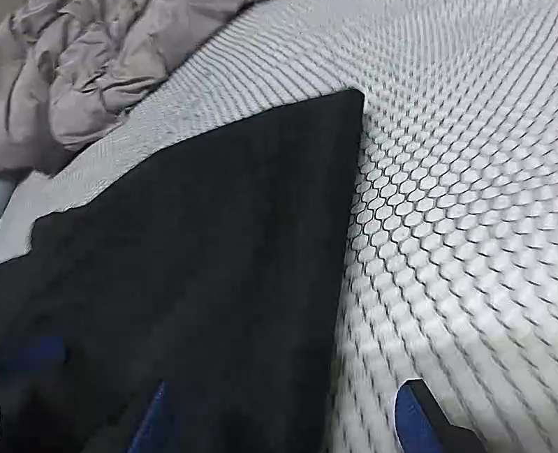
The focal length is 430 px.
<question>Tell me: the point at (244, 42) or the point at (72, 154), which is nearer the camera?</question>
<answer>the point at (244, 42)</answer>
<question>How far away from the viewer does the point at (453, 72) sit?</question>
<answer>0.253 m</answer>
<question>is the point at (165, 92) nearer to camera compared to the point at (376, 292)</question>
<answer>nope</answer>
